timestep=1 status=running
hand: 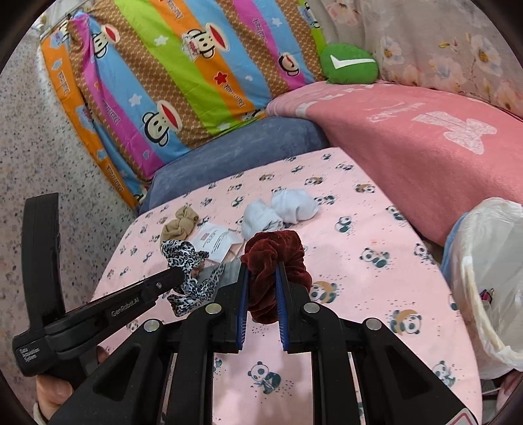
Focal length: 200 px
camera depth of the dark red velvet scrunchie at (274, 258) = 0.12m
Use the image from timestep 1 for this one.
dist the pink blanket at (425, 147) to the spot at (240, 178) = 0.44m
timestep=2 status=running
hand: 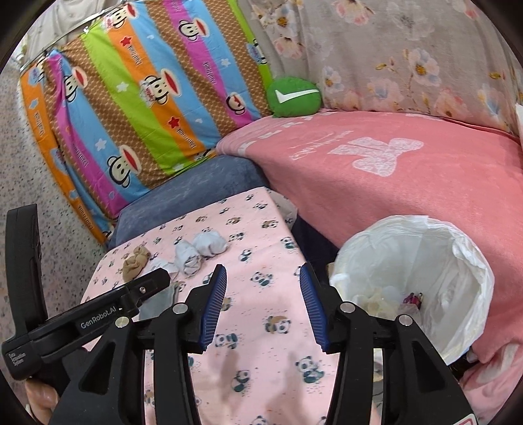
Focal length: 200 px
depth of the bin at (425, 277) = 0.30m
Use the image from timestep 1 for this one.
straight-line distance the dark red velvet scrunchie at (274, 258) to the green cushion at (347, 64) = 1.27m
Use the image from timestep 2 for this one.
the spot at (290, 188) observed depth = 0.68m
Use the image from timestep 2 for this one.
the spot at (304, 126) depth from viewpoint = 0.85m
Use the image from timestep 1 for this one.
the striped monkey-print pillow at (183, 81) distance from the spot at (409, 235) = 1.00m
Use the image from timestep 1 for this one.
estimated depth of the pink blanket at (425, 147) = 0.30m
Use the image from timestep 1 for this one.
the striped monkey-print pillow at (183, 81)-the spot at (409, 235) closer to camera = the spot at (409, 235)
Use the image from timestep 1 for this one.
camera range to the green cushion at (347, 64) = 0.84m
